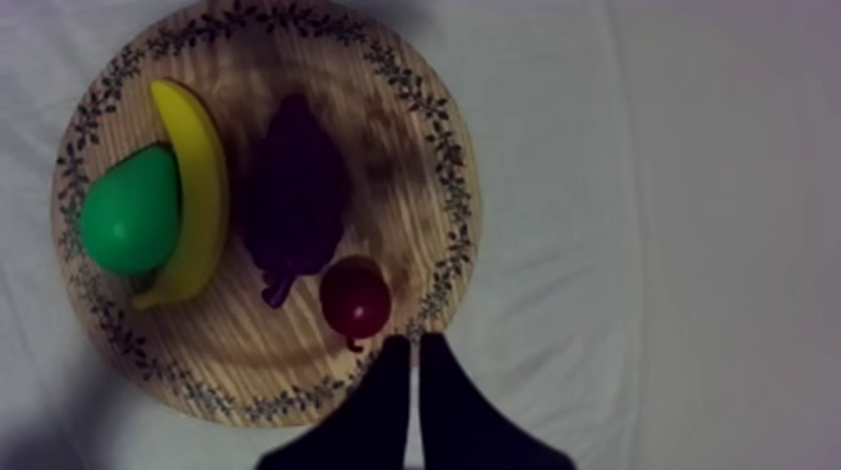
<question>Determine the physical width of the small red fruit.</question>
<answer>Roughly 46 mm.</answer>
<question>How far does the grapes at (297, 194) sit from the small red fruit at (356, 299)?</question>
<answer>Roughly 78 mm.</answer>
